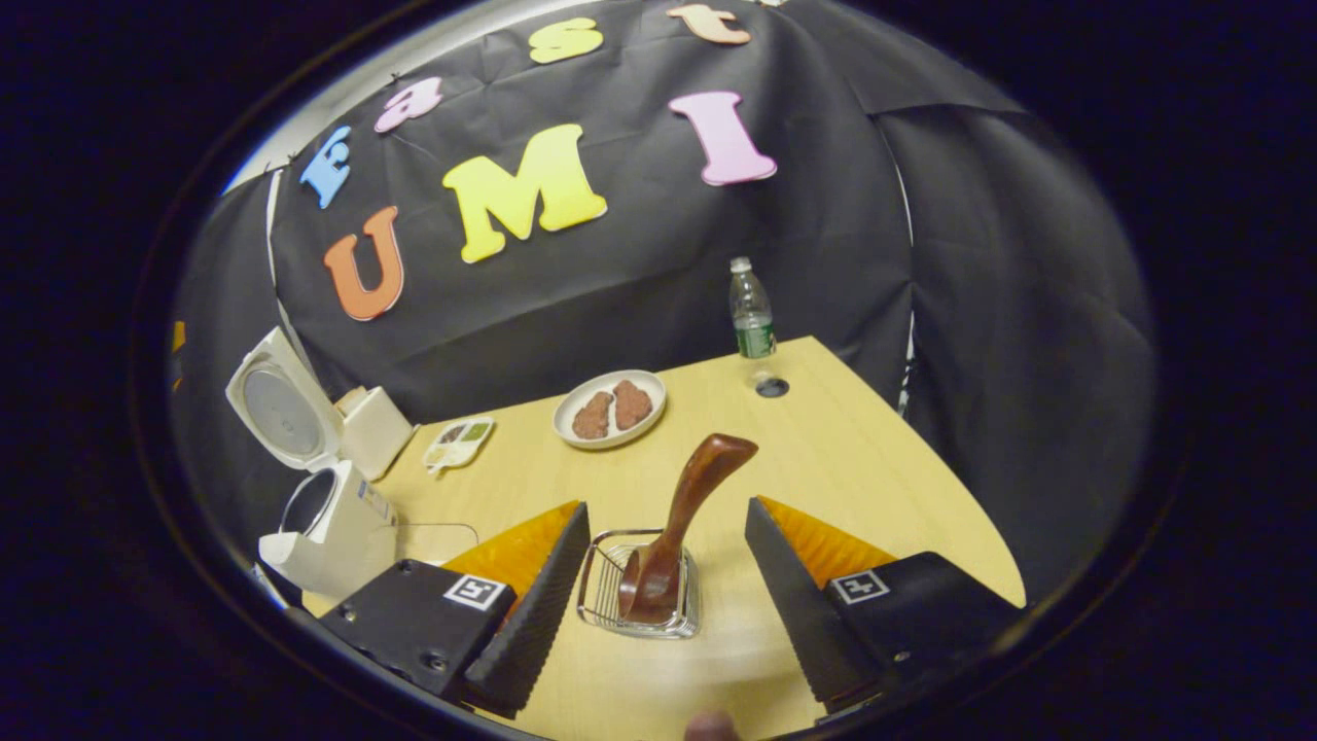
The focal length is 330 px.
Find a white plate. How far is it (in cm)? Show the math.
Position in the image: (646, 382)
Opposite edges: (555, 432), (664, 388)
Size in pixels = sqrt((664 - 555)**2 + (432 - 388)**2) = 118 px
Actual size ~ 20.2 cm
Distance from the camera = focal length * actual size / size in pixels = 330 * 20.2 / 118 = 56.5 cm
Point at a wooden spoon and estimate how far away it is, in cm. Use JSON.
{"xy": [651, 577], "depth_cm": 17.9}
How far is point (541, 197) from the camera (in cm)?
60.6
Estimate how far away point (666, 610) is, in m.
0.163
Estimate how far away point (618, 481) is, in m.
0.409
